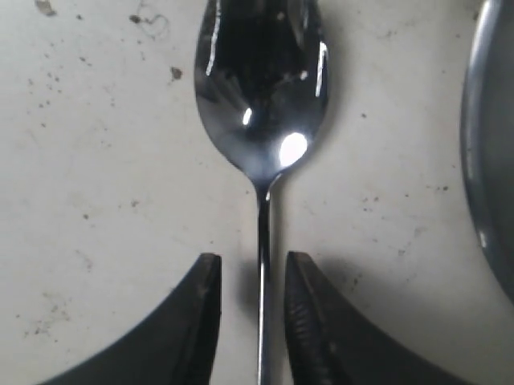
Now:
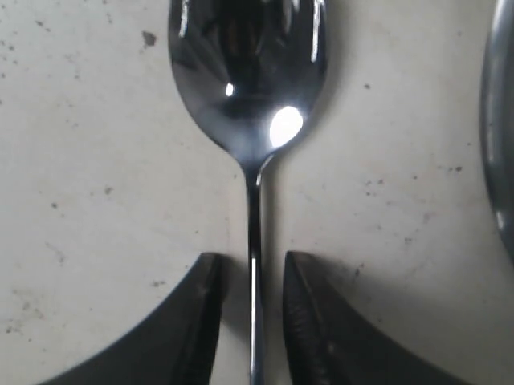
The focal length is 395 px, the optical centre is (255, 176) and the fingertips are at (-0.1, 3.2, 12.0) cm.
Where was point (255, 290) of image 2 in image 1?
[263, 295]
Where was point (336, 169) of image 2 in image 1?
[337, 187]
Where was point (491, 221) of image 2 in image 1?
[475, 235]
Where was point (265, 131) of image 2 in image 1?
[274, 154]
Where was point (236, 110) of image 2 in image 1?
[250, 135]
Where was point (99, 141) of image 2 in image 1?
[128, 160]
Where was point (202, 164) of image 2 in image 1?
[218, 182]
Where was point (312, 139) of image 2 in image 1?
[316, 161]
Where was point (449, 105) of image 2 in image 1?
[435, 133]
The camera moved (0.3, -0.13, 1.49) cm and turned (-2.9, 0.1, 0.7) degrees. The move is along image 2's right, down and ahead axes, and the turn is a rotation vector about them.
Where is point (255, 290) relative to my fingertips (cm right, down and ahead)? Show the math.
Same point in image 1: (263, 295)
Lens distortion: small
With the camera's turn undone = (263, 295) rotated by (2.9, -0.1, -0.7) degrees = (264, 273)
Shift in y = 273 - 290 = -17 px
Pixels from centre = 273 - 176 = 97 px
Depth = (focal length * move down - pixels from centre * move ahead) / shift = (395 * (-0.13) - 97 * 1.49) / (-17) = (-51.35 - 144.53) / (-17) = -195.88 / (-17) = 11.5 cm
Right of the camera = (x - centre x) * depth / focal length = (255 - 255) * 11.5 / 395 = 0.0 cm
Down from the camera = (y - centre y) * depth / focal length = (290 - 176) * 11.5 / 395 = 3.3 cm
From the fingertips = (right, down, depth) - fingertips = (0.0, 3.3, 11.5) - (-0.1, 3.2, 12.0) = (0.1, 0.1, -0.5) cm
Between the fingers? yes
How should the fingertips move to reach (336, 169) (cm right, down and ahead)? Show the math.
Same point in image 1: (337, 187)
Lens distortion: small
With the camera's turn undone = (337, 187) rotated by (2.9, -0.1, -0.7) degrees = (336, 166)
Shift in y = 166 - 169 = -3 px, too small to triangulate
Depth by eye ≈ 11.3 cm
Right of the camera = (x - centre x) * depth / focal length = (336 - 255) * 11.3 / 395 = 2.3 cm
Down from the camera = (y - centre y) * depth / focal length = (169 - 176) * 11.3 / 395 = -0.2 cm
From the fingertips = (right, down, depth) - fingertips = (2.3, -0.2, 11.3) - (-0.1, 3.2, 12.0) = (2.4, -3.4, -0.7) cm
Between the fingers? no
